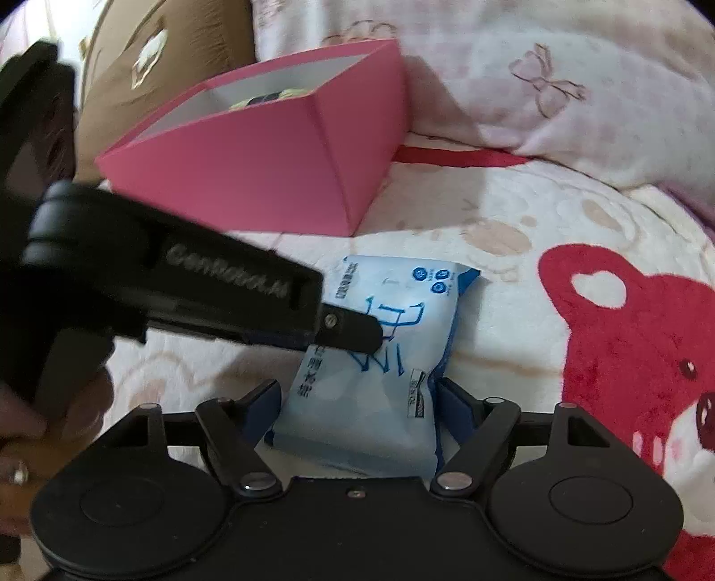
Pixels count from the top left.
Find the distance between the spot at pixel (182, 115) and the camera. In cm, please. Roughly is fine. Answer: 34 cm.
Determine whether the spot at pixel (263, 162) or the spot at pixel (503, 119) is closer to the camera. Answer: The spot at pixel (263, 162).
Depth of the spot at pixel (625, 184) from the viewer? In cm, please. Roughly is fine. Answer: 21 cm.
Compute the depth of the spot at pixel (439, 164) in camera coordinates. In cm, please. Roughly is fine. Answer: 27 cm.
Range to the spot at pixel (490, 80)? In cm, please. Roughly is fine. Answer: 23 cm.
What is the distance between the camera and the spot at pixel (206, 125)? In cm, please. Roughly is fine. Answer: 18 cm.
